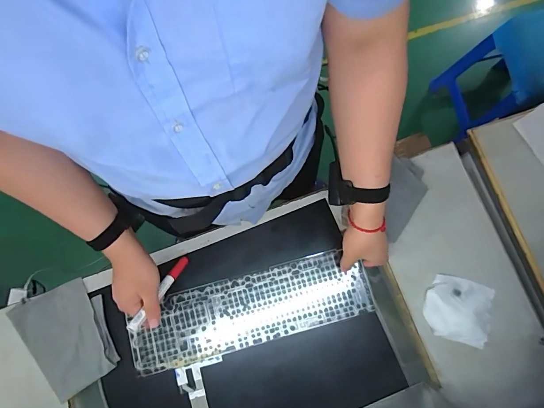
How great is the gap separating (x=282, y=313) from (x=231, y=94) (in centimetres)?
42.6

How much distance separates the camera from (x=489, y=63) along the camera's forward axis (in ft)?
5.08

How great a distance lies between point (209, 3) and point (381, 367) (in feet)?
1.95

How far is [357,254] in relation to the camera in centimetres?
53.8

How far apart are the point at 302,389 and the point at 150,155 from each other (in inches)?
18.47

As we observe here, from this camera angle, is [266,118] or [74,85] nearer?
[74,85]

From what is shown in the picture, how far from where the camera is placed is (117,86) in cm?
24.9

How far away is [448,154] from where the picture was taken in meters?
0.65

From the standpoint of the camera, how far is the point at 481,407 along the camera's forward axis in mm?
567

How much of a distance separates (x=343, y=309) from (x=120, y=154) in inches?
18.17

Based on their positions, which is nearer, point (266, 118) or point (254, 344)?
point (266, 118)

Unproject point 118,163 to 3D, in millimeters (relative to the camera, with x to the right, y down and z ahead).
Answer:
(-138, -36, 308)

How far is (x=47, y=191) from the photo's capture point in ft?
1.39

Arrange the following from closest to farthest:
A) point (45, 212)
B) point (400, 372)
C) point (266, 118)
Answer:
1. point (266, 118)
2. point (45, 212)
3. point (400, 372)

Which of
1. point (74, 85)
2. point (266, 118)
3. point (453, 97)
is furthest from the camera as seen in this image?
point (453, 97)

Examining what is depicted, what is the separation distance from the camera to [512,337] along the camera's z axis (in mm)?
584

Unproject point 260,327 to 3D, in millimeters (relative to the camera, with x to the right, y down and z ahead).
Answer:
(-21, 218, 606)

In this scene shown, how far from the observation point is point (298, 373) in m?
0.58

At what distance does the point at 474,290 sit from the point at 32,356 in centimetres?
79.2

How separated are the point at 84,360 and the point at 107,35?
57.5 centimetres

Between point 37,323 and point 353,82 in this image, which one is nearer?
point 353,82

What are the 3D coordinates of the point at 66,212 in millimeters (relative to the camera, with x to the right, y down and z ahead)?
(-268, 11, 447)

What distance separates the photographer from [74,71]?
0.23 metres
